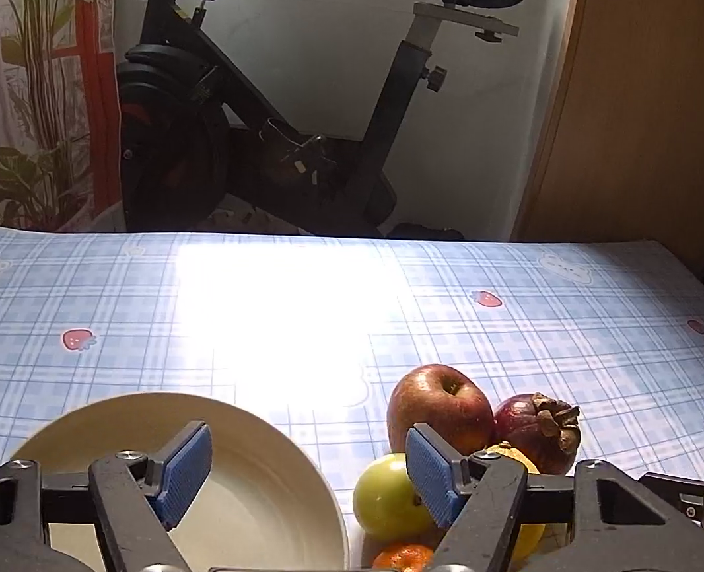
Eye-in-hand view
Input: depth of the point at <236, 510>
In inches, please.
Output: 9.6 in.
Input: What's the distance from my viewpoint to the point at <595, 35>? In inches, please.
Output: 20.1 in.
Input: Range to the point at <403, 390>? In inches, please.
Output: 10.7 in.
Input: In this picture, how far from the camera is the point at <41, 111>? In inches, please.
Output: 30.0 in.
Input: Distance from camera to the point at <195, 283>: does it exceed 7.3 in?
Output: Yes.
